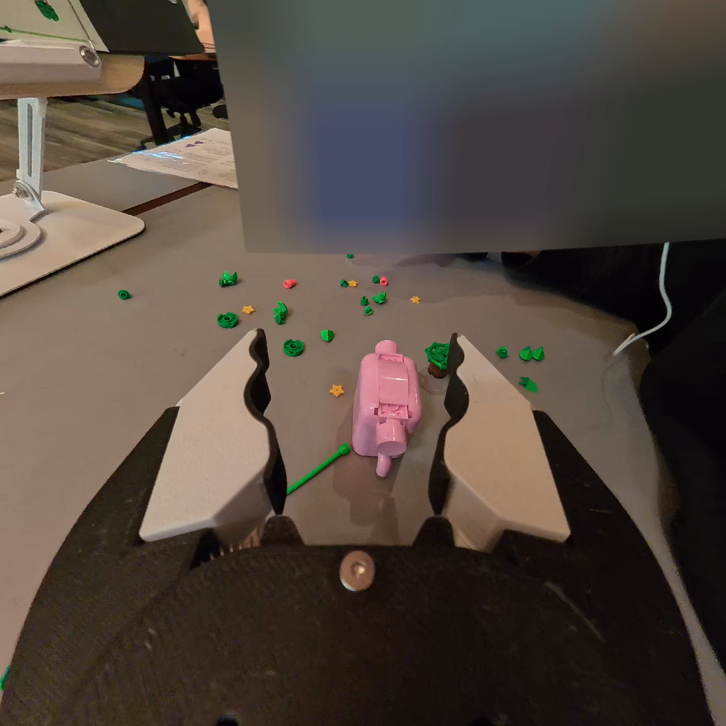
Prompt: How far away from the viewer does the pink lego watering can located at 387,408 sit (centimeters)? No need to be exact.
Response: 16 centimeters

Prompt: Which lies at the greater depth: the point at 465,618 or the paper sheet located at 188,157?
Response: the paper sheet located at 188,157

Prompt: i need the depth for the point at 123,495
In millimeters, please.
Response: 65 millimeters

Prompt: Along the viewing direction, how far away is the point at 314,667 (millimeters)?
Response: 41 millimeters

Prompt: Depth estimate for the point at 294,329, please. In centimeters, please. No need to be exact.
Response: 26 centimeters

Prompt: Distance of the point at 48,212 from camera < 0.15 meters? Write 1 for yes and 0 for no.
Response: 0

